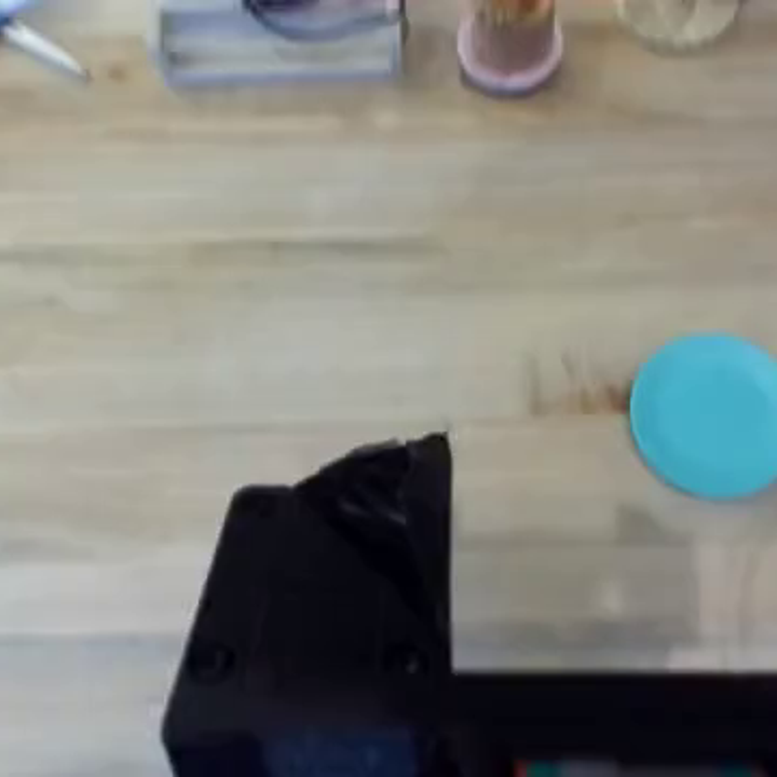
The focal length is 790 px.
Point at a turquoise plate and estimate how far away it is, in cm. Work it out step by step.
Position in the image: (715, 415)
Edges: (715, 335), (715, 499)
Size in the image = 499 − 335 = 164 px
Actual size ≈ 11.3 cm
Depth = focal length × actual size / size in the image = 790 × 11.3 / 164 = 54.4 cm
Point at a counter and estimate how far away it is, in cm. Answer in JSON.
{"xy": [91, 432], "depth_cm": 53.9}
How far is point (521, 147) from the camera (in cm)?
58.8
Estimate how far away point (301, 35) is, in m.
0.570
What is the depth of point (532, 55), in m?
0.573
